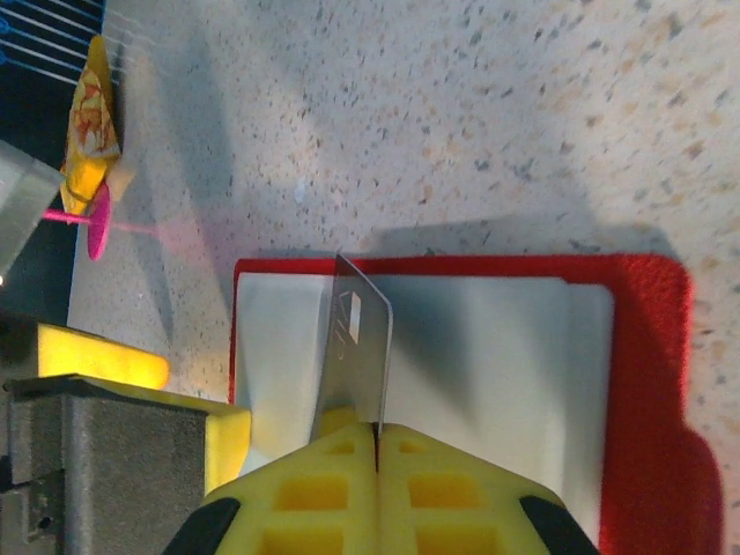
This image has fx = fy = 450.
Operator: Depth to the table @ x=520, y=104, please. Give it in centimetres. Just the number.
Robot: 10.6
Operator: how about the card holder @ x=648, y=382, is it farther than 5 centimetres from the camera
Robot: Yes
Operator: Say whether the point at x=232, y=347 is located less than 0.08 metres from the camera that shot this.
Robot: No
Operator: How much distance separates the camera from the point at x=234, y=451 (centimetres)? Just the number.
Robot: 14.8
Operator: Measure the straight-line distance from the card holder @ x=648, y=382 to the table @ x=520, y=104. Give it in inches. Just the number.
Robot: 2.6
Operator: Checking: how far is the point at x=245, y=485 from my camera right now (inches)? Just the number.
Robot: 2.6
